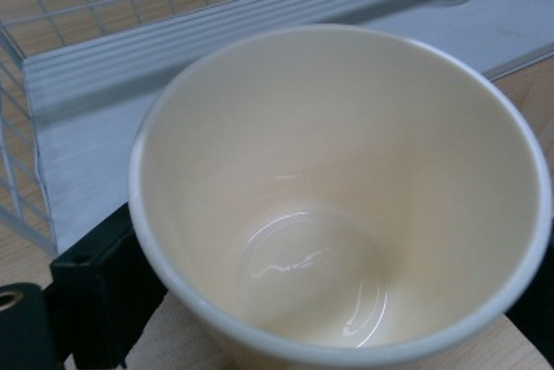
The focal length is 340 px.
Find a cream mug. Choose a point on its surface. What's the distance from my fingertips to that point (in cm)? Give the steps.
Where the fingertips would meet: at (314, 210), depth ≈ 11.4 cm
Cream mug: at (342, 191), depth ≈ 13.2 cm
Forward = object depth - fingertip depth = 13.2 - 11.4 = 1.8 cm
Right of the fingertips ≈ 1.3 cm
Down from the fingertips ≈ -0.6 cm
Distance = sqrt(forward^2 + right^2 + down^2) = sqrt(1.8^2 + 1.3^2 + (-0.6)^2) = 2.3 cm
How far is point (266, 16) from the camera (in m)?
0.24
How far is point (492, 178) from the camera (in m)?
0.08
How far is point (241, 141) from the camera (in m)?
0.10
